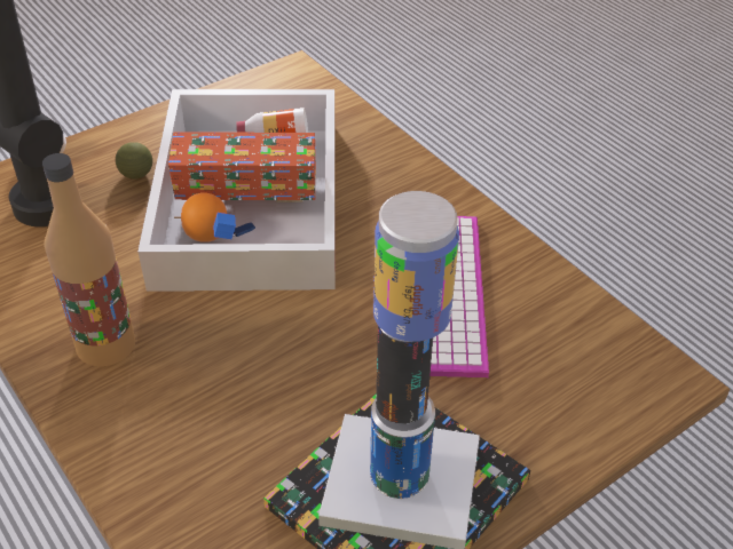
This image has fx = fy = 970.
the jar at (415, 265) distance to camera:
0.81 m
the bottle at (275, 122) depth from viewpoint:
1.48 m
the can at (401, 453) depth from viewpoint:
1.00 m
range to the spot at (620, 156):
2.67 m
sensor-to-spot at (289, 523) distance:
1.08 m
the spot at (411, 459) distance to camera:
1.01 m
extra depth of the spot at (533, 216) over the spot at (467, 257):
1.11 m
